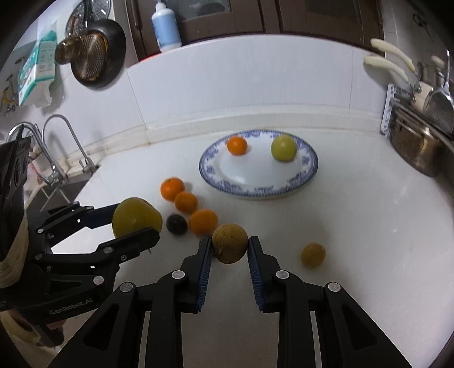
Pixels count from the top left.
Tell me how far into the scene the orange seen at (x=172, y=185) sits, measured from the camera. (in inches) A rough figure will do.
approximately 10 inches
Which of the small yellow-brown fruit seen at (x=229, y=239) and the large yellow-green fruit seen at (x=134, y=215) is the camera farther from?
the large yellow-green fruit
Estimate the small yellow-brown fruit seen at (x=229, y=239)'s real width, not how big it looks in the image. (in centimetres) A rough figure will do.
approximately 2 centimetres
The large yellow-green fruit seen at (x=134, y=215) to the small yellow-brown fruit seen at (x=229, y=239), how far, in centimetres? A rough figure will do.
approximately 8 centimetres
